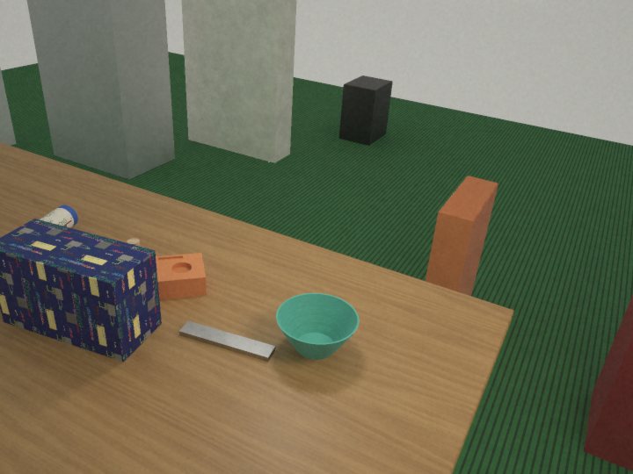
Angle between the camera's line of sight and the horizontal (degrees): 30°
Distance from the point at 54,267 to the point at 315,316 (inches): 16 inches
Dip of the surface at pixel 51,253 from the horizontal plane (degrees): 0°
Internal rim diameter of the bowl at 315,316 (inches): 5 inches
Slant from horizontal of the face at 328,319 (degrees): 60°
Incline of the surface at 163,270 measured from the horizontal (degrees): 0°
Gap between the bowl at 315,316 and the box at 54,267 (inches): 8 inches
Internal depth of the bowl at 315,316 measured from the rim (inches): 2 inches
